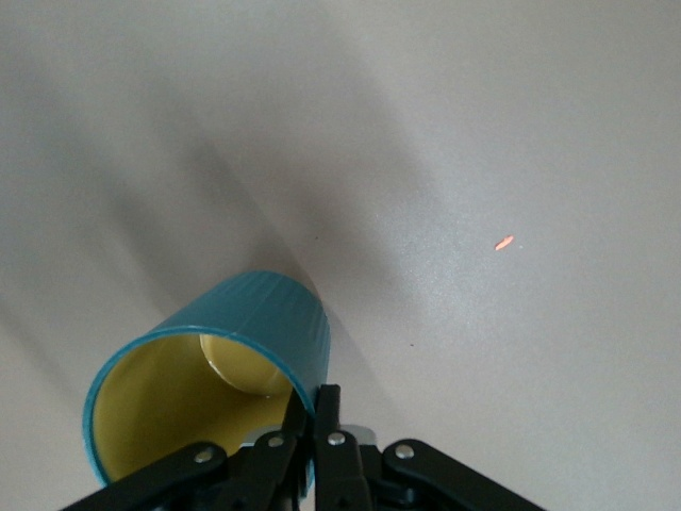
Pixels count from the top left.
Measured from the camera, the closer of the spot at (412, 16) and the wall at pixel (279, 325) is the wall at pixel (279, 325).
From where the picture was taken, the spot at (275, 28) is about 8 inches away.
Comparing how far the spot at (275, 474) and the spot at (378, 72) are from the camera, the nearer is the spot at (275, 474).
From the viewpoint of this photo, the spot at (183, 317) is 6 inches away.
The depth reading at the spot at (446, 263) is 9 inches.
